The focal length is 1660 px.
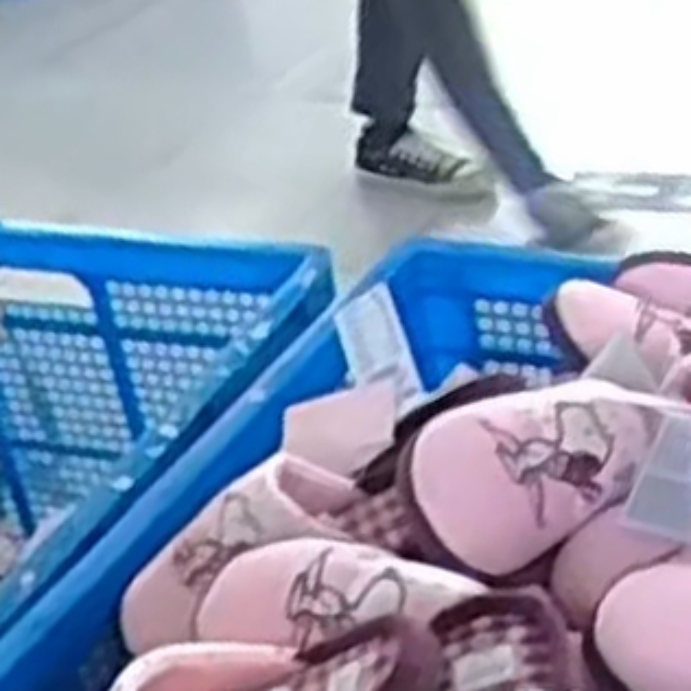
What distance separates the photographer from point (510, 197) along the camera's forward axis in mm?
2489

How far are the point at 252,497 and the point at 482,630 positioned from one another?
230 mm

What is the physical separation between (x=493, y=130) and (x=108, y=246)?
44.93 inches

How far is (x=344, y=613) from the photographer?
2.802 ft

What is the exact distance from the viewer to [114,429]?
1573 millimetres

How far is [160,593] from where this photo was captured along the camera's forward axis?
3.334 feet

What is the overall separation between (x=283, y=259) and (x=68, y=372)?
268 mm

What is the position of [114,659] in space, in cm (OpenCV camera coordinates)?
(-14.0, 19.2, 103.3)

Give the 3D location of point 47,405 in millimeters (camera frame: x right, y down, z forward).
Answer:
(-278, 57, 1593)

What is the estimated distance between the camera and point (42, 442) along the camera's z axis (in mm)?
1618

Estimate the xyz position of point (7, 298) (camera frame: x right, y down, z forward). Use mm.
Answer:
(-301, -42, 1529)

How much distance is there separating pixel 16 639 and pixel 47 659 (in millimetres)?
21

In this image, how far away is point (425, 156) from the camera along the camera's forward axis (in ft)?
8.66

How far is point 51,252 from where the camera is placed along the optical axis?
149.5cm

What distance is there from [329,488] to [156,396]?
1.701 ft

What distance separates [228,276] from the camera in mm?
1425

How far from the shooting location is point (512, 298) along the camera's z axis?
4.322ft

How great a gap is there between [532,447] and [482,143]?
5.434 ft
